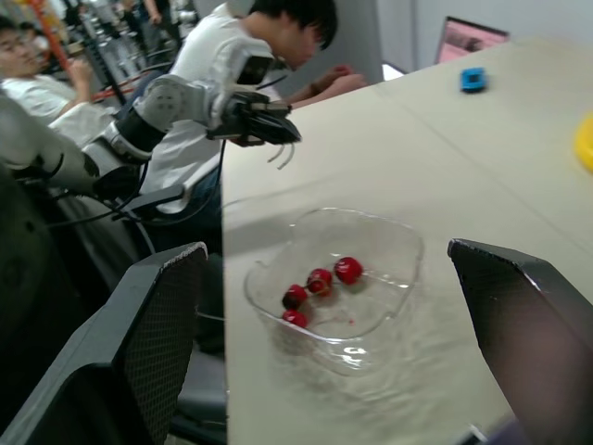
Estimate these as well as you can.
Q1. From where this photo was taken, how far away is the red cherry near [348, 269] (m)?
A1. Roughly 0.404 m from the viewpoint.

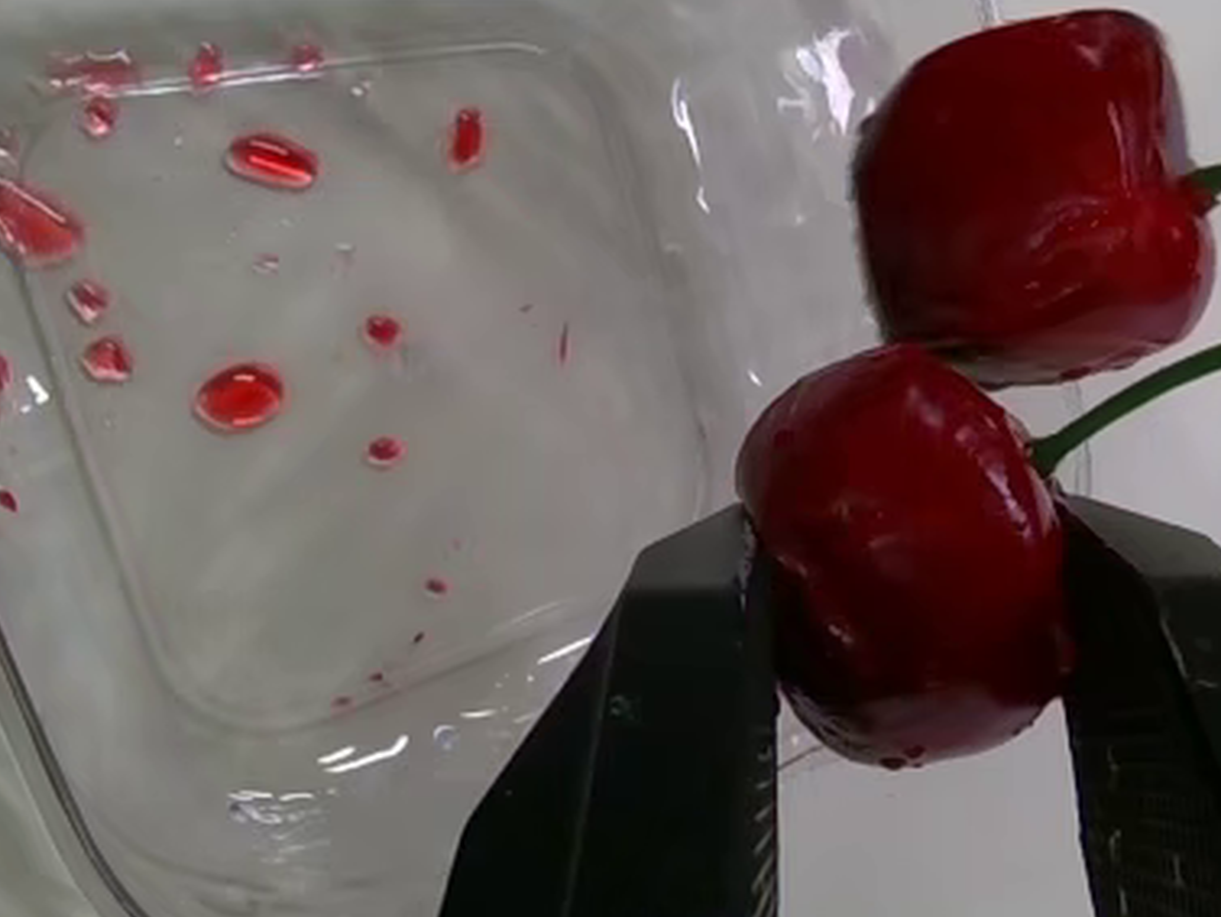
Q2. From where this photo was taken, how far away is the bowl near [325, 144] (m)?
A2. Roughly 0.202 m from the viewpoint.

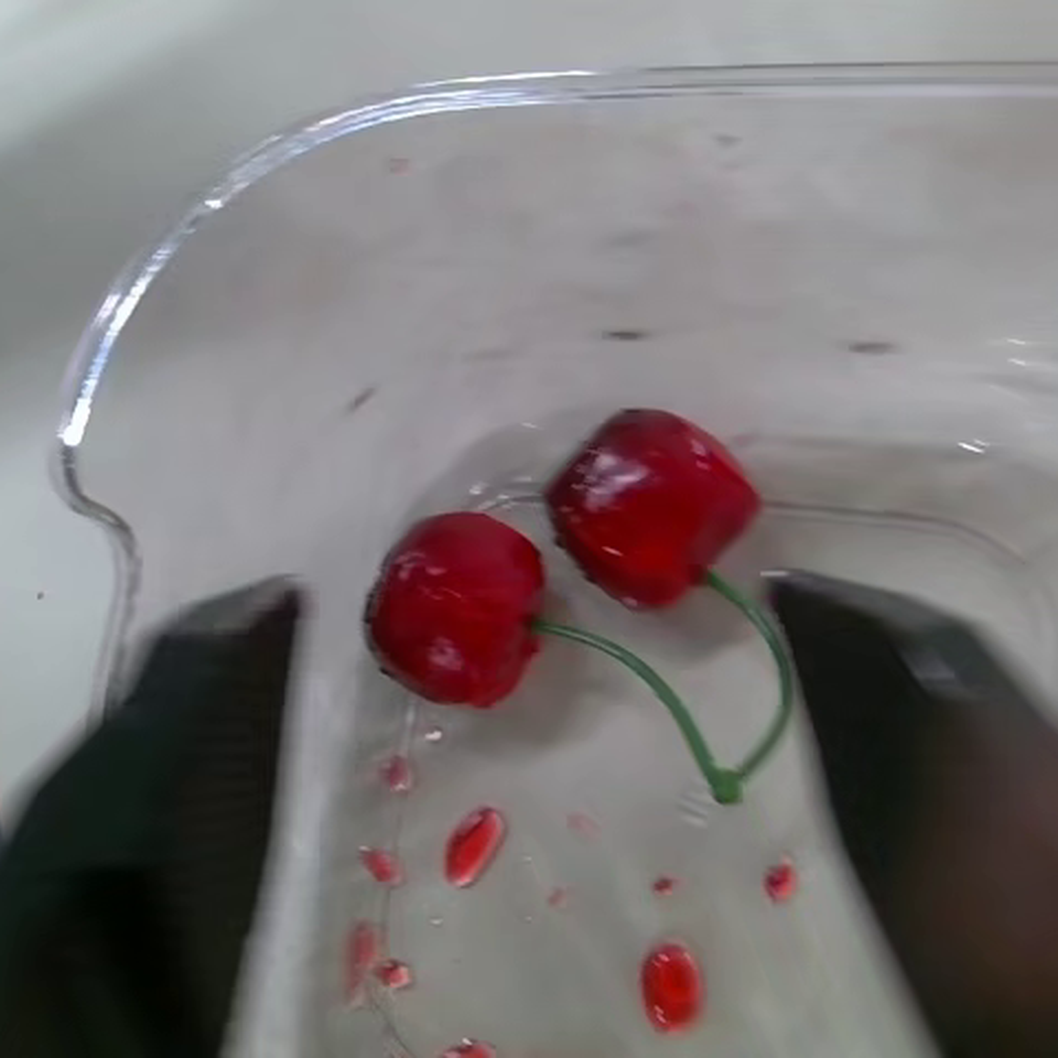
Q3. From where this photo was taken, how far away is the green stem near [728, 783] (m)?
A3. Roughly 0.131 m from the viewpoint.

